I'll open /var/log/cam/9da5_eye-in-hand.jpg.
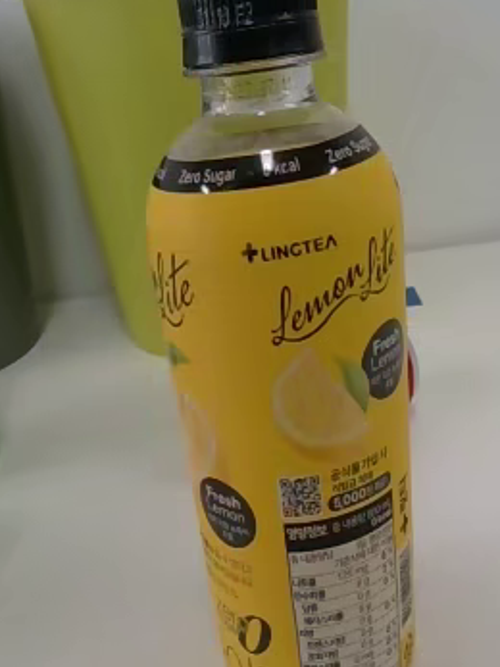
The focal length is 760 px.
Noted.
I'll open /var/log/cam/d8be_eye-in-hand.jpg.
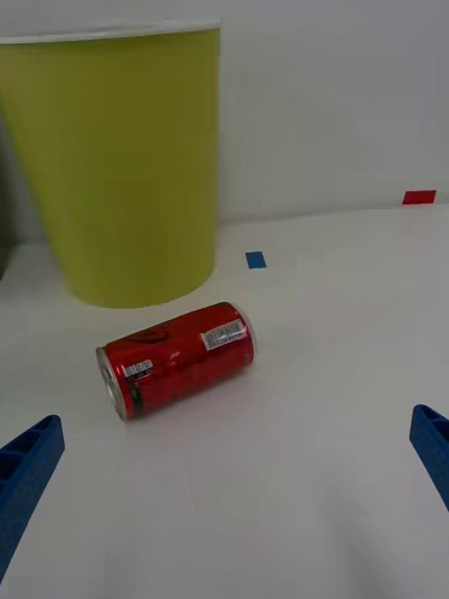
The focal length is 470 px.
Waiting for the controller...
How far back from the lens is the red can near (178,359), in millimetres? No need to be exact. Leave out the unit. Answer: 317
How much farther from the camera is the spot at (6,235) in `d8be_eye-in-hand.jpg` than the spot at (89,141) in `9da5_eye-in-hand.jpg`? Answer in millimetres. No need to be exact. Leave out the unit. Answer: 99
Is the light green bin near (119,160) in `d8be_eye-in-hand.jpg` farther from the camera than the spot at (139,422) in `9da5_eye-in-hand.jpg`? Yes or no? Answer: no
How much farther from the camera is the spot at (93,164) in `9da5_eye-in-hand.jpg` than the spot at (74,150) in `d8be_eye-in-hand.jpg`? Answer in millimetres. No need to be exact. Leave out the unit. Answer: 112
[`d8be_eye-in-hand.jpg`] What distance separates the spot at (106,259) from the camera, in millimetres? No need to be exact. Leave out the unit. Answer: 419
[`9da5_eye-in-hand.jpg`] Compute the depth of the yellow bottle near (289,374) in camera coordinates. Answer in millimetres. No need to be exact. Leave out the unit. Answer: 173
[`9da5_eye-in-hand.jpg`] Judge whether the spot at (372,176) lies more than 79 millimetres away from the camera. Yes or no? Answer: yes
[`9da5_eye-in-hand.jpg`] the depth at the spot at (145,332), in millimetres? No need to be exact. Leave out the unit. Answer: 515
